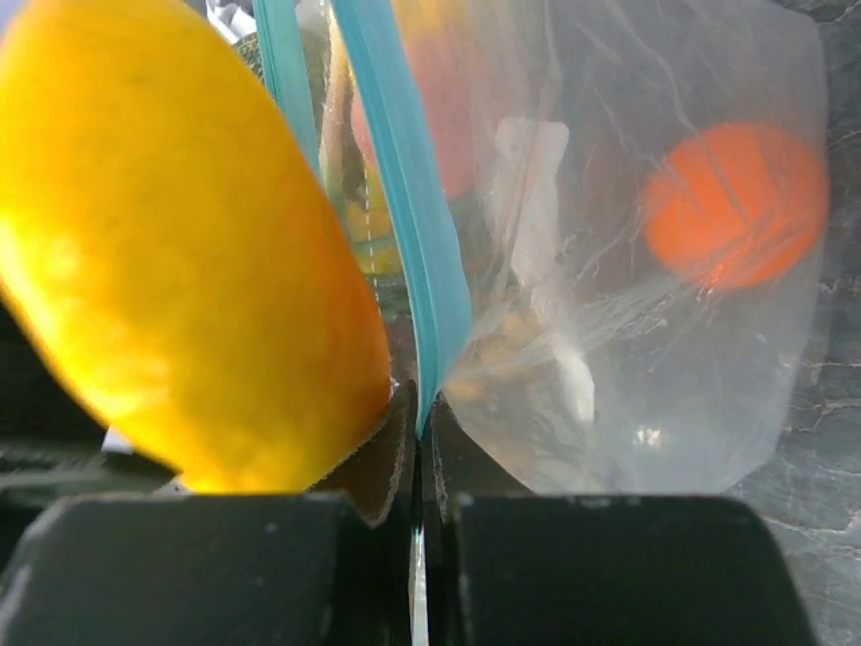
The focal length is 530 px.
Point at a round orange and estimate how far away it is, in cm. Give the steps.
Position in the image: (733, 205)
Edges: (678, 146), (795, 263)
Apparent size = √((795 - 678)² + (263 - 146)²) = 165 px
Actual size ≈ 8.7 cm
Depth = focal length × actual size / apparent size = 530 × 8.7 / 165 = 27.9 cm
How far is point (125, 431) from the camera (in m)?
0.090
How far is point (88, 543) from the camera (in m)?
0.032
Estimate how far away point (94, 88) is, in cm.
7.9
